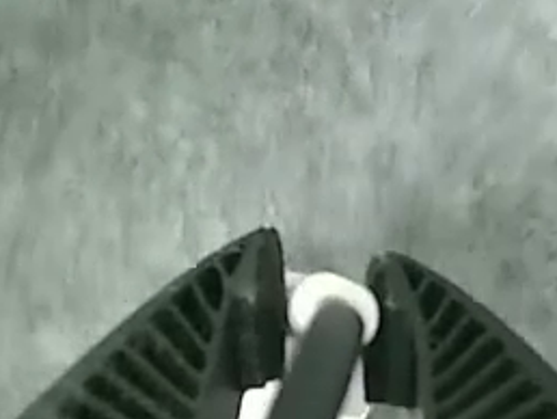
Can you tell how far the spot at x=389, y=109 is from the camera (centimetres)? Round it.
15 centimetres.
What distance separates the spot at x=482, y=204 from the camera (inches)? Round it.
6 inches.
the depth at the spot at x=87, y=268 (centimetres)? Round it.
16 centimetres.
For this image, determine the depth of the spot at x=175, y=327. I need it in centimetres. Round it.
11 centimetres.
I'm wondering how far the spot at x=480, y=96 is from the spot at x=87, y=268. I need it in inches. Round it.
3 inches.
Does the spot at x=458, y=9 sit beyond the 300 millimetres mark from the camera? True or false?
False.
